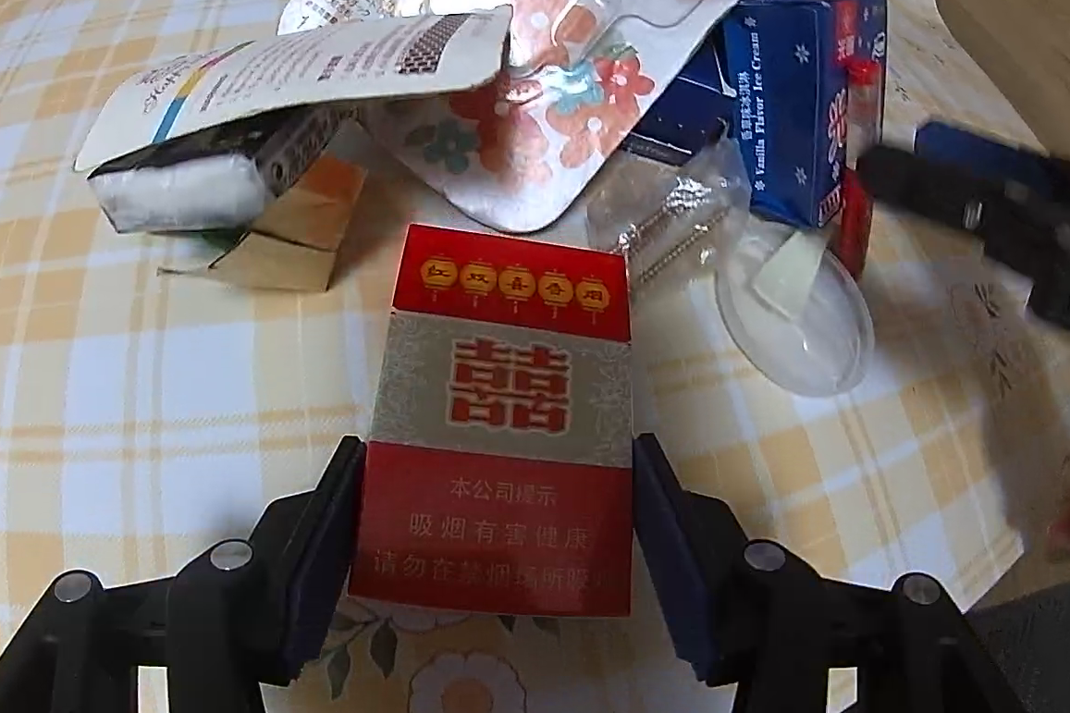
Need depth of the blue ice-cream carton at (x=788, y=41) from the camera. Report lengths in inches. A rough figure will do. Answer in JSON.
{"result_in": 6}
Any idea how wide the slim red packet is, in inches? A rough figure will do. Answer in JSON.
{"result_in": 2}
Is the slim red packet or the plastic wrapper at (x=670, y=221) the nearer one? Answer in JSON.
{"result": "slim red packet"}
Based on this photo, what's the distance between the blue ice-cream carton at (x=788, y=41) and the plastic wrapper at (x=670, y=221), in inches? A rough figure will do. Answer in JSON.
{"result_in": 3}
